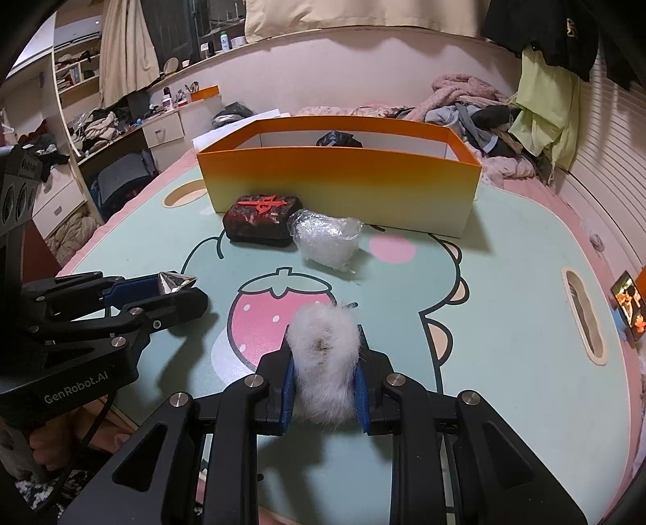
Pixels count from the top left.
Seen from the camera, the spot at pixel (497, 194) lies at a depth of 0.243 m.
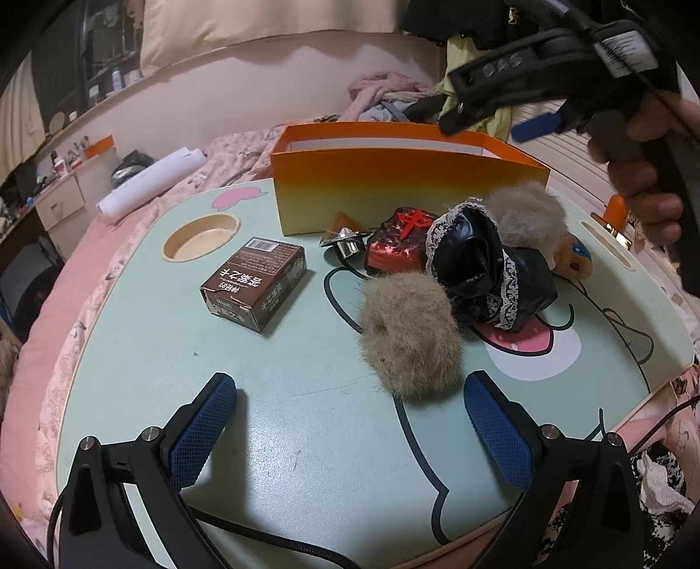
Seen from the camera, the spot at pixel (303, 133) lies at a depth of 0.239 m.
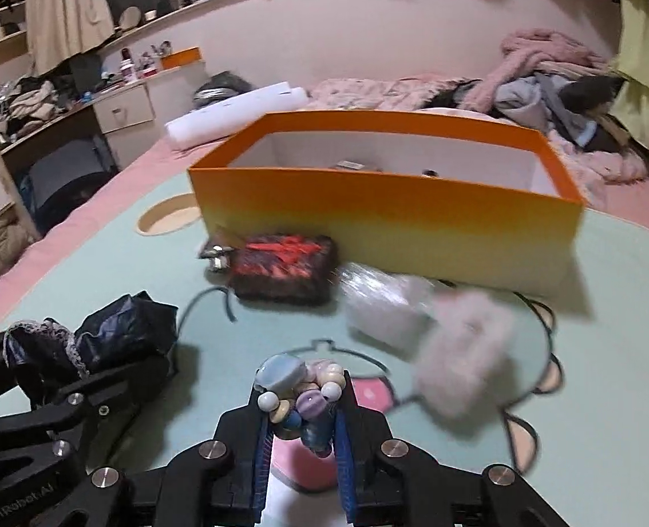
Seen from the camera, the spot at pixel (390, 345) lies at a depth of 0.165 m.
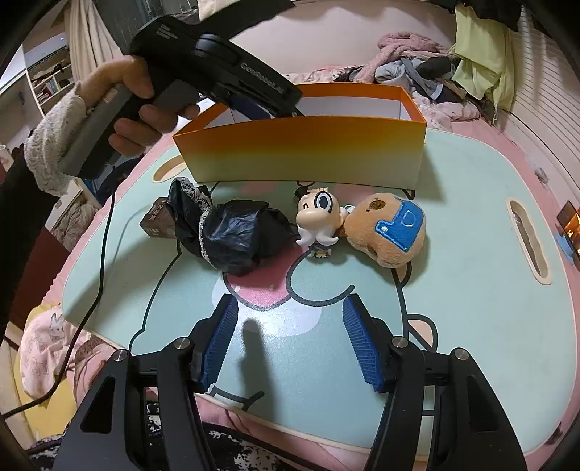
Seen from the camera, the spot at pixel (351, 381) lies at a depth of 0.099 m.
